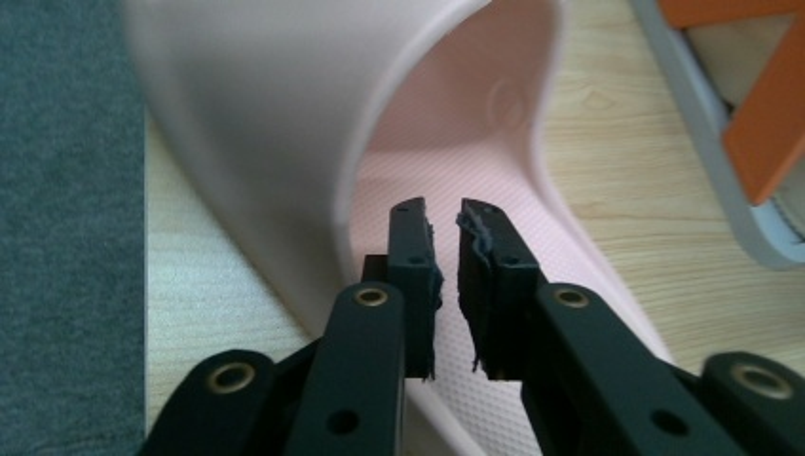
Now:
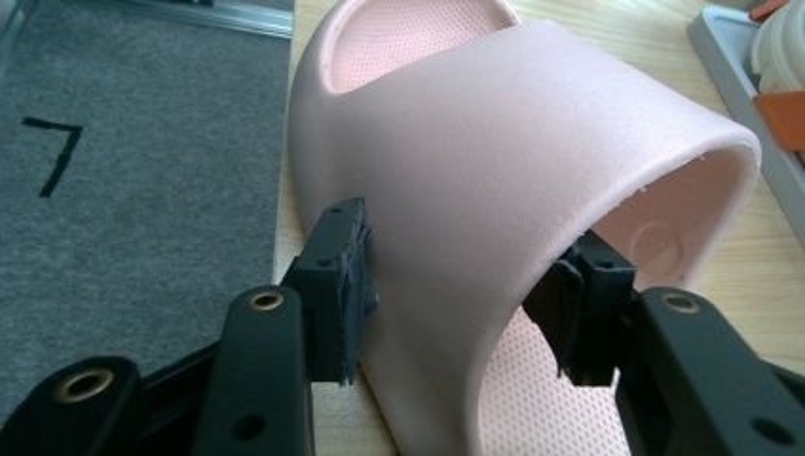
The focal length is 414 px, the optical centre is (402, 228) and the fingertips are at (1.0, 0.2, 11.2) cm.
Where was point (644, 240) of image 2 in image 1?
[498, 99]
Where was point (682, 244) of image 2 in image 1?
[526, 97]
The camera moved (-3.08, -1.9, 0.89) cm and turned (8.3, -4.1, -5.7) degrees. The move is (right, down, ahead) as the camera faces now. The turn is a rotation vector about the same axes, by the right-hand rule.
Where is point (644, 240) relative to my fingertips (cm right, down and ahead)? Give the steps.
Match in image 1: (498, 99)
Lens distortion: small
Without the rotation = (498, 99) rotated by (-8.3, 4.1, 5.7) degrees = (535, 172)
Shift in x = 535 - 644 = -109 px
Pixels from centre = 535 - 402 = 133 px
Depth = (focal length · move right - pixels from centre · move ahead) / shift = (414 · (-3.08) - 133 · 0.89) / (-109) = (-1275.12 - 118.37) / (-109) = -1393.49 / (-109) = 12.8 cm
Right of the camera = (x - centre x) · depth / focal length = (644 - 402) · 12.8 / 414 = 7.5 cm
Down from the camera = (y - centre y) · depth / focal length = (240 - 228) · 12.8 / 414 = 0.4 cm
From the fingertips = (right, down, depth) - fingertips = (7.5, 0.4, 12.8) - (1.0, 0.2, 11.2) = (6.5, 0.2, 1.6) cm
Is that point where the fingertips would close? no
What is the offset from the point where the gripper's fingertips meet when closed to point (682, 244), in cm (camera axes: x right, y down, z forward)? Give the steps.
Match in image 1: (526, 97)
Lens distortion: small
Without the rotation = (526, 97) rotated by (-8.3, 4.1, 5.7) degrees = (564, 172)
Shift in x = 564 - 682 = -118 px
Pixels from centre = 564 - 402 = 162 px
Depth = (focal length · move right - pixels from centre · move ahead) / shift = (414 · (-3.08) - 162 · 0.89) / (-118) = (-1275.12 - 144.18) / (-118) = -1419.3 / (-118) = 12.0 cm
Right of the camera = (x - centre x) · depth / focal length = (682 - 402) · 12.0 / 414 = 8.1 cm
Down from the camera = (y - centre y) · depth / focal length = (244 - 228) · 12.0 / 414 = 0.5 cm
From the fingertips = (right, down, depth) - fingertips = (8.1, 0.5, 12.0) - (1.0, 0.2, 11.2) = (7.1, 0.3, 0.8) cm
Is that point where the fingertips would close? no
